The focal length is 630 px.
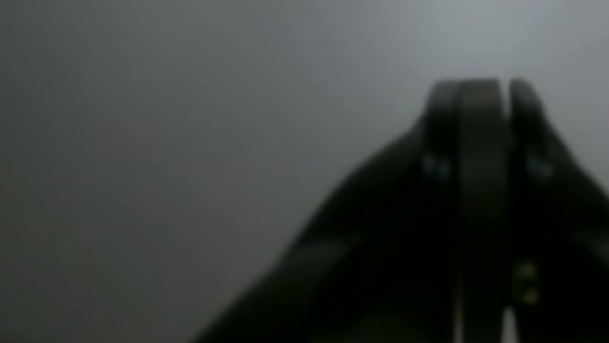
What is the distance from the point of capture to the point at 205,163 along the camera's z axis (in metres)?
0.240

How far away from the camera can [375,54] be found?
216 millimetres

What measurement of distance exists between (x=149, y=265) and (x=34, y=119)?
7.6 centimetres

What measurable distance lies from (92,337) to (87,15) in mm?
120

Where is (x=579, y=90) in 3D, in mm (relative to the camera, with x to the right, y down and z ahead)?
(85, -26, 184)

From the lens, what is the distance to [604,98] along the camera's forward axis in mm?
180

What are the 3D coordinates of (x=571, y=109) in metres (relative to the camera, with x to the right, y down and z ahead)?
(0.083, -0.019, 0.185)

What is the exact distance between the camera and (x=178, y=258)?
24.1 centimetres

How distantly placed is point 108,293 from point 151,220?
0.030 metres

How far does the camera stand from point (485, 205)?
0.089m

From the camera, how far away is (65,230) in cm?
26.2

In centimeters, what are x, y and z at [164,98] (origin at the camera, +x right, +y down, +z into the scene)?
(-4.8, -2.7, 25.0)

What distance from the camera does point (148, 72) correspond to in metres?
0.255

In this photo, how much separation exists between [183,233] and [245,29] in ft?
0.246

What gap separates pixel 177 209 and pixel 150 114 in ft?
0.121

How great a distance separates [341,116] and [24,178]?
0.415 feet

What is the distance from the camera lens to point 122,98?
0.258 m

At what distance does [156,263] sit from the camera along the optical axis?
244 millimetres
